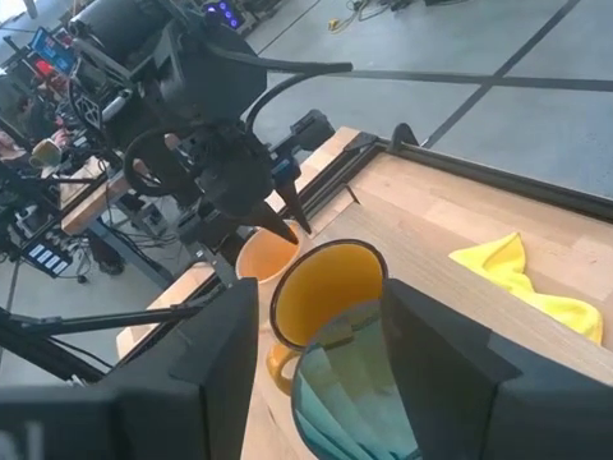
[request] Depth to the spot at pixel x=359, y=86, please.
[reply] 3.15 m.
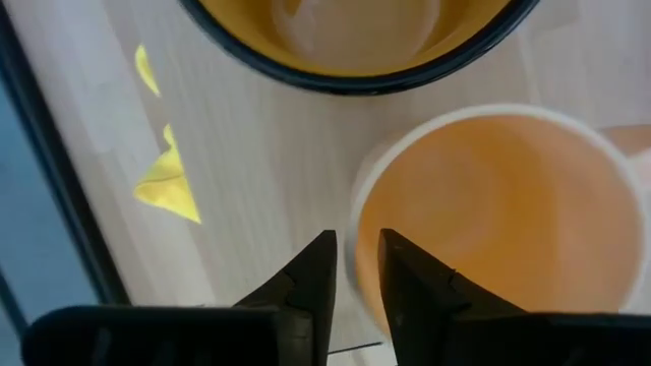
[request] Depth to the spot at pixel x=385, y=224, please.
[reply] 0.19 m.
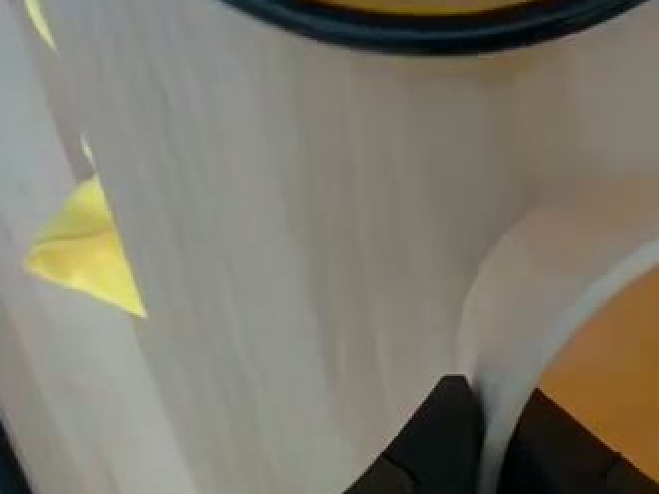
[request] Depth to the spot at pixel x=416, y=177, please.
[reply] 0.18 m.
